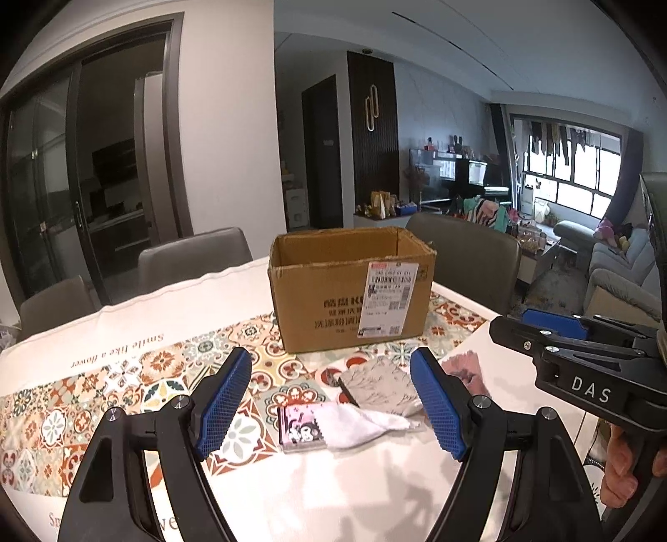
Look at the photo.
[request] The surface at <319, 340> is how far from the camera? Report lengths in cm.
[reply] 38.4
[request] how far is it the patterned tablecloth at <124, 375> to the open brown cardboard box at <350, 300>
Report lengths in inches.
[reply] 16.7
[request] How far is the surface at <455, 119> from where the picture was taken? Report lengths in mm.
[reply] 2989
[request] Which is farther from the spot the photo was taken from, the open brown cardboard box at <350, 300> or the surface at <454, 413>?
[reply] open brown cardboard box at <350, 300>
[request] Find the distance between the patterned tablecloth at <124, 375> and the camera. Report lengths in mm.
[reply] 332
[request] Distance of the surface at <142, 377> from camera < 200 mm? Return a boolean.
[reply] False
